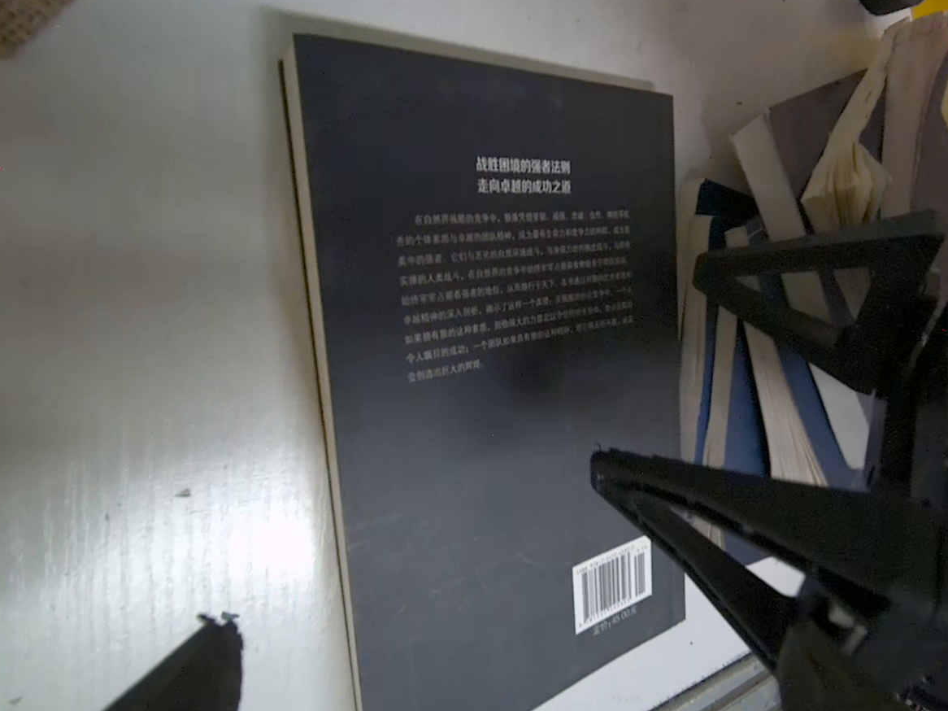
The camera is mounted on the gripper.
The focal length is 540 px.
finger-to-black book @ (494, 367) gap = 10 centimetres
